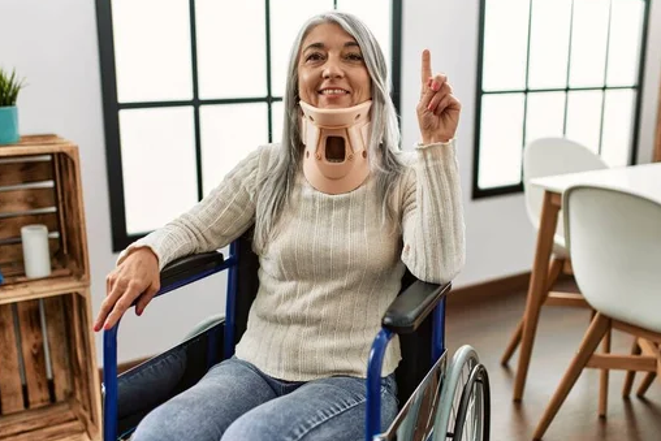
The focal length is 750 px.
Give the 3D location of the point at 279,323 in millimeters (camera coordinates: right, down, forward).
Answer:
(-98, 195, 1424)

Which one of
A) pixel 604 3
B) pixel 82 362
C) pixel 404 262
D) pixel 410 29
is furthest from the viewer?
pixel 604 3

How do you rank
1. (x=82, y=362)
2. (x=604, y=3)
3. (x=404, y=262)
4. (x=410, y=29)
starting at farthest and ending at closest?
(x=604, y=3), (x=410, y=29), (x=82, y=362), (x=404, y=262)

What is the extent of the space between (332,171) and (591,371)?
1.62m

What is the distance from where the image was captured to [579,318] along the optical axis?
3078 millimetres

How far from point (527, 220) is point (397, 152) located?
2.05 meters

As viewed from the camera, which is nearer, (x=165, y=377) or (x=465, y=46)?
(x=165, y=377)

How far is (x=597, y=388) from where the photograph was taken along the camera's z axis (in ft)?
8.04

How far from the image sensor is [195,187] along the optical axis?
8.35ft

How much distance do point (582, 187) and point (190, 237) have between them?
3.13ft

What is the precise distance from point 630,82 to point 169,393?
306 centimetres

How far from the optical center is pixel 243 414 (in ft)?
4.07

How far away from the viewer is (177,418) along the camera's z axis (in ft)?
3.99

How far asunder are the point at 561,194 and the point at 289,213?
1.00 metres

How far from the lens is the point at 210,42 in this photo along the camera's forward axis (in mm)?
2473

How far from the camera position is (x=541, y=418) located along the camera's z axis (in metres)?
2.12

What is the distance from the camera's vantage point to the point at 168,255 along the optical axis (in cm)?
139

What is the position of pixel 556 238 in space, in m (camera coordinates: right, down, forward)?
(0.73, 0.06, 2.41)

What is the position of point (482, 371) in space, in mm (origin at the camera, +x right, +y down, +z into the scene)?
(291, 290, 1430)

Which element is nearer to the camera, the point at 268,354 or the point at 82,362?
the point at 268,354

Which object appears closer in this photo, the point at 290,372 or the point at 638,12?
the point at 290,372

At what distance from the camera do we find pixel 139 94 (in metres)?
2.37

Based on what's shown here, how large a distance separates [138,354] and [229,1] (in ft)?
3.88
